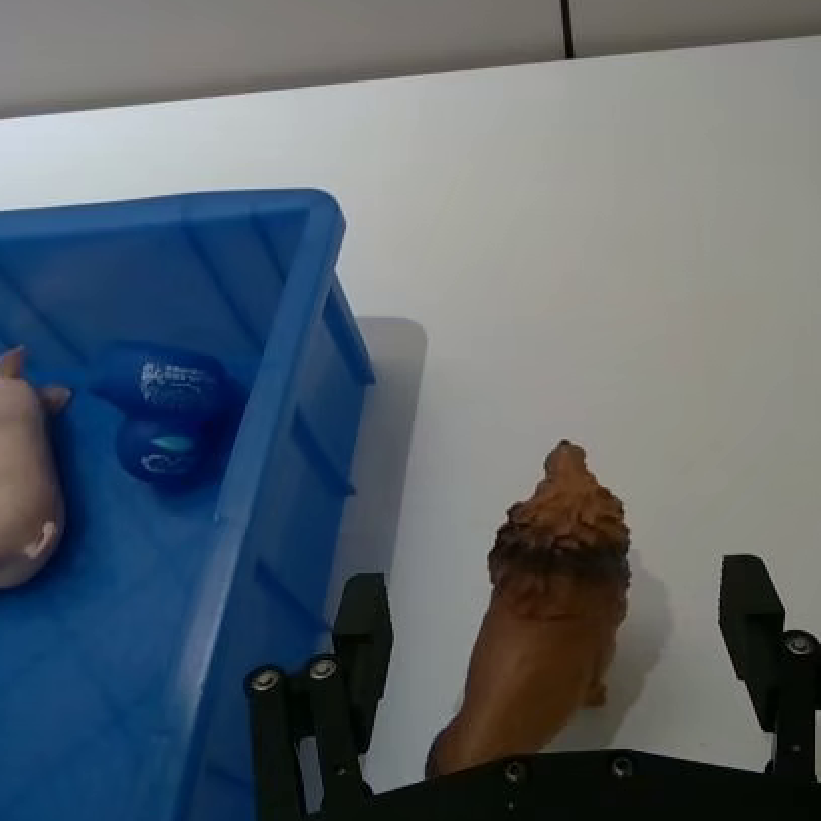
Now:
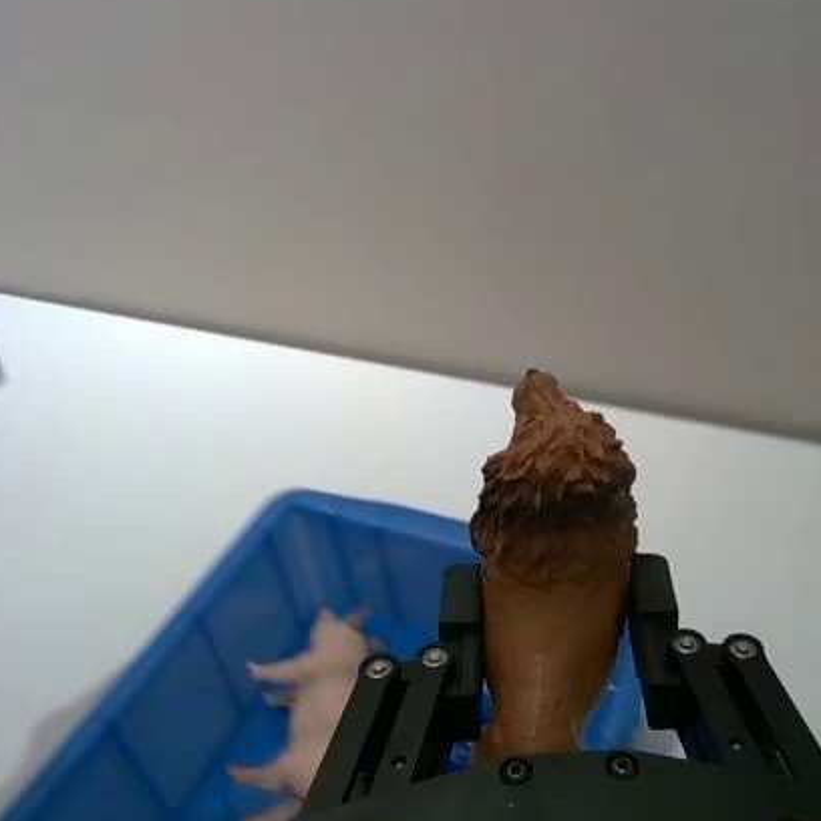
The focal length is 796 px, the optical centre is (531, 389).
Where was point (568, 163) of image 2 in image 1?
out of view
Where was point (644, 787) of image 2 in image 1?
on the gripper
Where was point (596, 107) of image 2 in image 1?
out of view
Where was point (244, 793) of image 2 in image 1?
out of view
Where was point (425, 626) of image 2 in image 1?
[114, 356]
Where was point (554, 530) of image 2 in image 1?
moved
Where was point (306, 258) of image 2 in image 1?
out of view
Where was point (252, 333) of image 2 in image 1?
out of view
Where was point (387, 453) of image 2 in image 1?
[53, 204]
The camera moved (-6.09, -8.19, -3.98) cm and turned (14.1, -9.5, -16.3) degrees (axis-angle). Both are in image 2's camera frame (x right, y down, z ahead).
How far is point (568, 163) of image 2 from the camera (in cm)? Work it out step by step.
Match in image 1: out of view, so can't triangulate
Estimated depth ≈ 43.3 cm
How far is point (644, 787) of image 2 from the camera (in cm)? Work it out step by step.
Match in image 1: it moves with the camera, so can't triangulate
Estimated depth ≈ 11.0 cm
